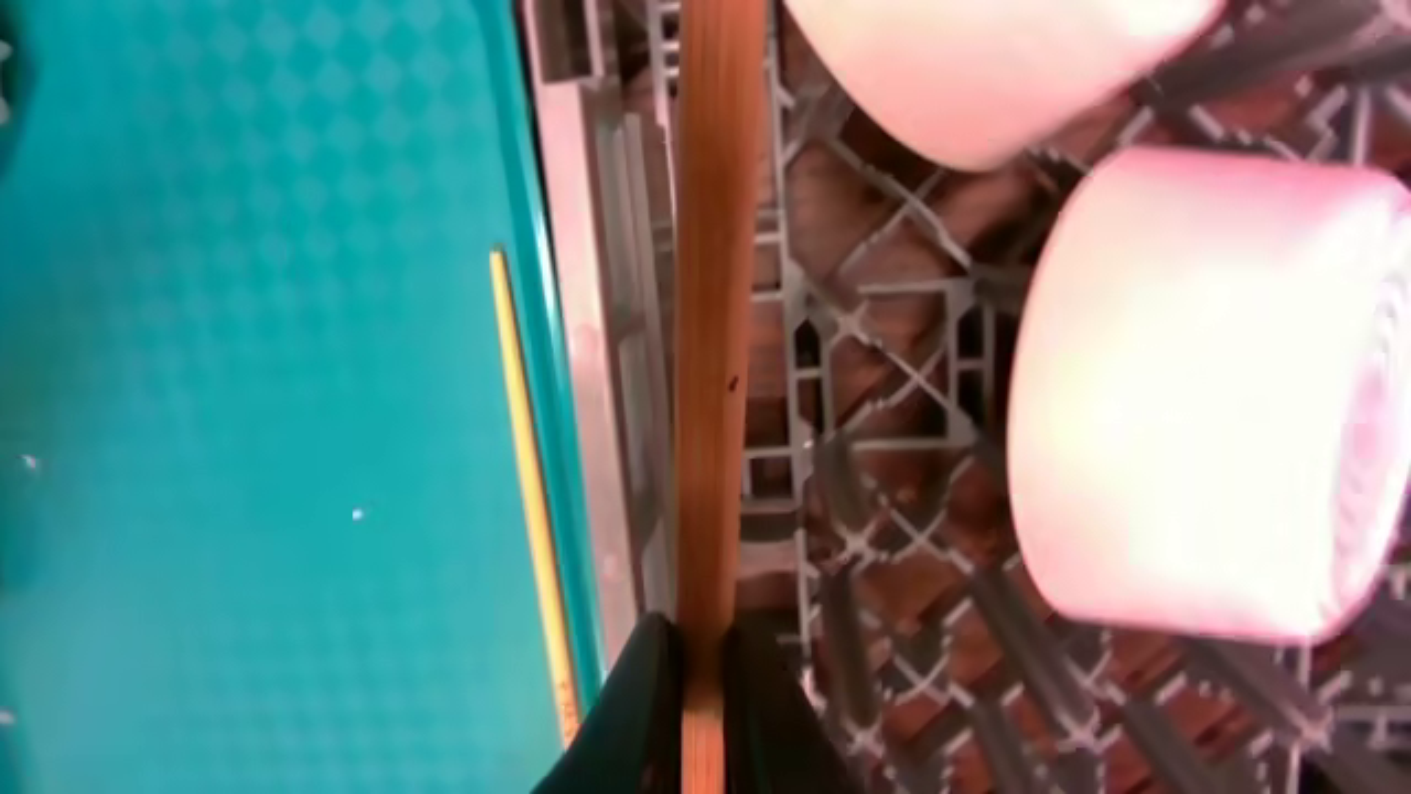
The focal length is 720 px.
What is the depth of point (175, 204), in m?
0.262
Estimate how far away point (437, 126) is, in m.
0.246
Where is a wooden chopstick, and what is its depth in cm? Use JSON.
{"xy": [717, 331], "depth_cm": 7.8}
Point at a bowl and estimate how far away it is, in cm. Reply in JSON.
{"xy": [995, 65], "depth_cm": 13.6}
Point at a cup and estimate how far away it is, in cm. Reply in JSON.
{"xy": [1202, 398], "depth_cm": 13.3}
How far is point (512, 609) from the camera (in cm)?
28.4
